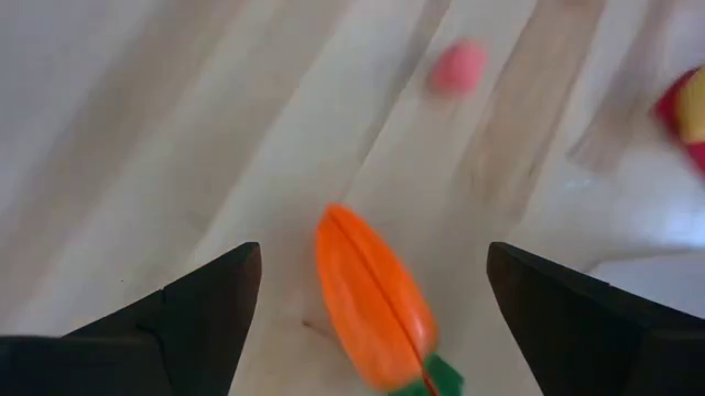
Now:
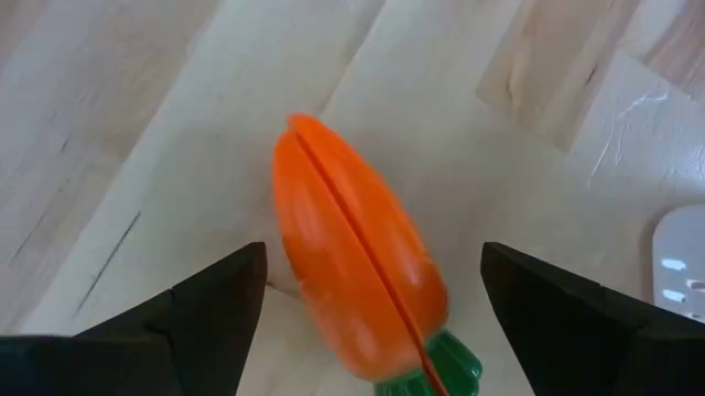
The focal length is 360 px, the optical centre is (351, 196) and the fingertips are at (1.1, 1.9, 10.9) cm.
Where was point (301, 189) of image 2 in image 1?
[338, 255]
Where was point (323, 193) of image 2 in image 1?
[352, 256]
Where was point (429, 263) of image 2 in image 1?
[427, 308]
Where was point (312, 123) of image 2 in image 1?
[343, 208]
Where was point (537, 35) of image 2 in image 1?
[493, 142]
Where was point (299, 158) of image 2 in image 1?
[334, 233]
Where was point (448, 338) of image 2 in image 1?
[440, 360]
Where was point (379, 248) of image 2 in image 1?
[392, 296]
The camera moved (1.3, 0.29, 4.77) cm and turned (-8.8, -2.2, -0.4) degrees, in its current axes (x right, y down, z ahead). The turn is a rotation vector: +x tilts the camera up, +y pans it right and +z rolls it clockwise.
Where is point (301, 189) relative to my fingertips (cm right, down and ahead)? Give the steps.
In image 1: (338, 255)
Lens distortion: small
Without the rotation = (338, 255) rotated by (8.8, 2.2, 0.4) degrees = (352, 199)
Disparity in x = 352 - 301 = 51 px
Pixels from centre = 352 - 351 = 1 px
Depth = (focal length * move right - pixels from centre * move ahead) / disparity = (360 * 1.3 - 1 * 4.77) / 51 = (468 - 4.77) / 51 = 463.23 / 51 = 9.1 cm
Right of the camera = (x - centre x) * depth / focal length = (301 - 351) * 9.1 / 360 = -1.3 cm
Down from the camera = (y - centre y) * depth / focal length = (189 - 196) * 9.1 / 360 = -0.2 cm
Offset = (right, down, depth) - fingertips = (-1.3, -0.2, 9.1) - (1.1, 1.9, 10.9) = (-2.4, -2.1, -1.8) cm
Between the fingers? no
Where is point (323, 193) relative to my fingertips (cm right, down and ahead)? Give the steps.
In image 1: (352, 256)
Lens distortion: small
Without the rotation = (352, 256) rotated by (8.8, 2.2, 0.4) degrees = (366, 200)
Disparity in x = 366 - 323 = 43 px
Pixels from centre = 366 - 351 = 15 px
Depth = (focal length * move right - pixels from centre * move ahead) / disparity = (360 * 1.3 - 15 * 4.77) / 43 = (468 - 71.55) / 43 = 396.45 / 43 = 9.2 cm
Right of the camera = (x - centre x) * depth / focal length = (323 - 351) * 9.2 / 360 = -0.7 cm
Down from the camera = (y - centre y) * depth / focal length = (193 - 196) * 9.2 / 360 = -0.1 cm
Offset = (right, down, depth) - fingertips = (-0.7, -0.1, 9.2) - (1.1, 1.9, 10.9) = (-1.8, -2.0, -1.7) cm
Between the fingers? no
